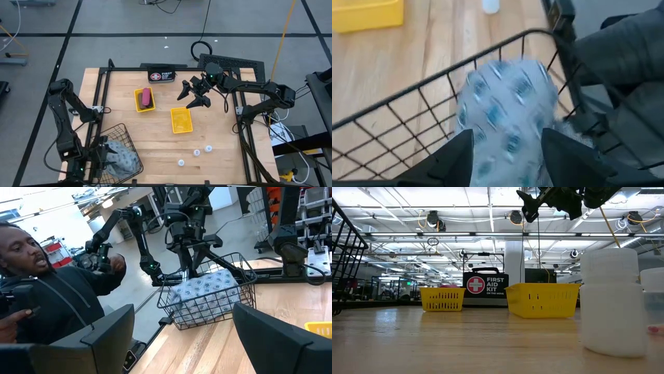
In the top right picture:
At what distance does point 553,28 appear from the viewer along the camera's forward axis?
1.238 ft

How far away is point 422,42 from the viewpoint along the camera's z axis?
0.365 metres

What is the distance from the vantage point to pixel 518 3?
433 mm

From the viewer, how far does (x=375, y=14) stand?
344 millimetres

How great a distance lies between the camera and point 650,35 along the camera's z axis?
50.5 cm

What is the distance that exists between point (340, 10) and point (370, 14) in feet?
0.135

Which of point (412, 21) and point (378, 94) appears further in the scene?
point (412, 21)

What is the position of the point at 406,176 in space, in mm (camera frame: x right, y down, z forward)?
(-27, 24, 57)

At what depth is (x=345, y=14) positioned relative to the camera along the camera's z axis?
327 mm

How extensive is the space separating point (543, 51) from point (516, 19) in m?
0.093

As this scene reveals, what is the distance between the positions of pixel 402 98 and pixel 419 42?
0.391 ft

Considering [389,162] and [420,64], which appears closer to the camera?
[389,162]

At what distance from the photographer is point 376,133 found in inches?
10.66

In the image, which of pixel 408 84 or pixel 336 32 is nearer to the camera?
pixel 408 84

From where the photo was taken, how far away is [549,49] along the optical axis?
1.217ft

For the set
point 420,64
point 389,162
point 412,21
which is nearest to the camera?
point 389,162

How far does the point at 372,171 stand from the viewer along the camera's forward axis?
23.4 cm

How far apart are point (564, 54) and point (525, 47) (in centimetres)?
6.9

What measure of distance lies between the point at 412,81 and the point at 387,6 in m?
0.136

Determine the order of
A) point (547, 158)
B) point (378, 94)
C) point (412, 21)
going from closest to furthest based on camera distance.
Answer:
point (547, 158) → point (378, 94) → point (412, 21)

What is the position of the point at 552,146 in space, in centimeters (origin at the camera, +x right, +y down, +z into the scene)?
(2.5, 2.4, 9.2)

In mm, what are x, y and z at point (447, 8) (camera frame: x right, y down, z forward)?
(-105, -175, 416)

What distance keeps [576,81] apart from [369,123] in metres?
0.324
